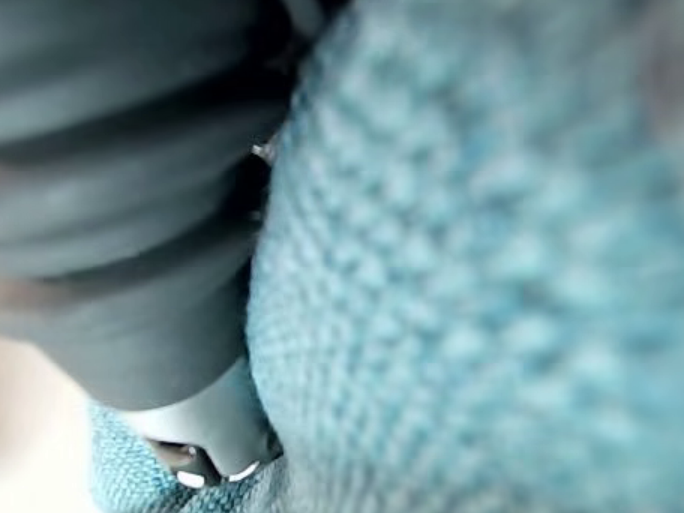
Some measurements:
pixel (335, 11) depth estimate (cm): 7.8
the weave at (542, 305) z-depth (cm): 4.1
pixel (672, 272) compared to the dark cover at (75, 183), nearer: pixel (672, 272)
